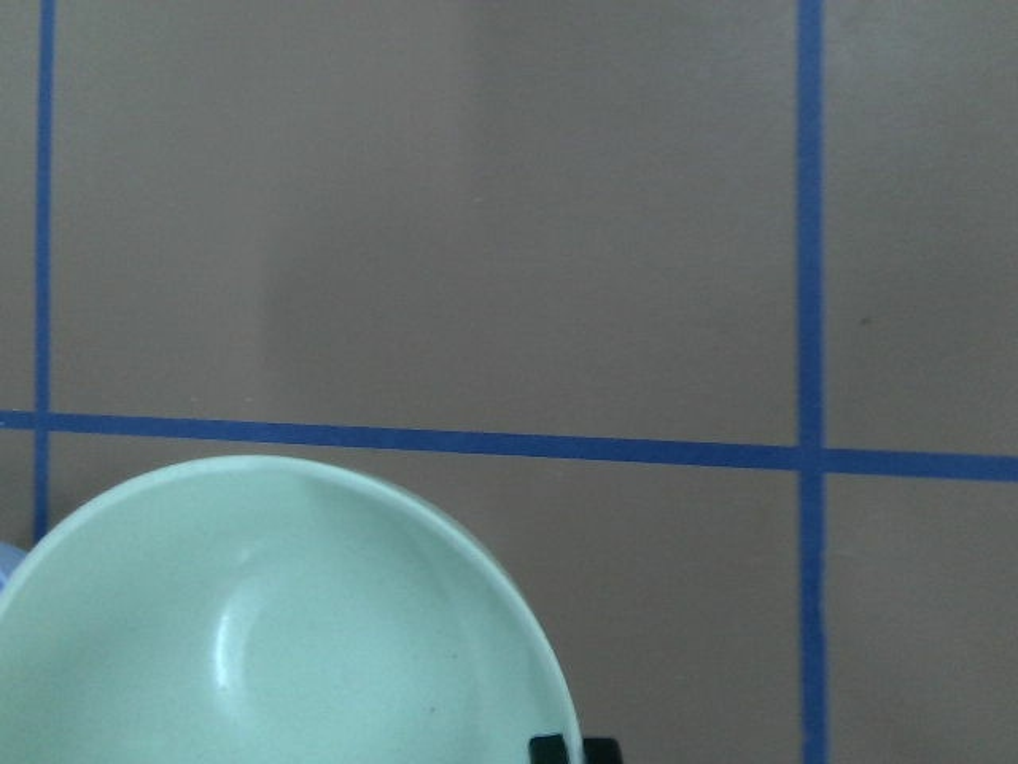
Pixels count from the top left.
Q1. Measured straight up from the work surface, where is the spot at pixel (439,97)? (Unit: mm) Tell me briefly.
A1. Measured up from the work surface, the spot at pixel (439,97) is at 0mm.

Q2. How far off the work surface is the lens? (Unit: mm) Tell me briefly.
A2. The lens's height over the work surface is 315mm.

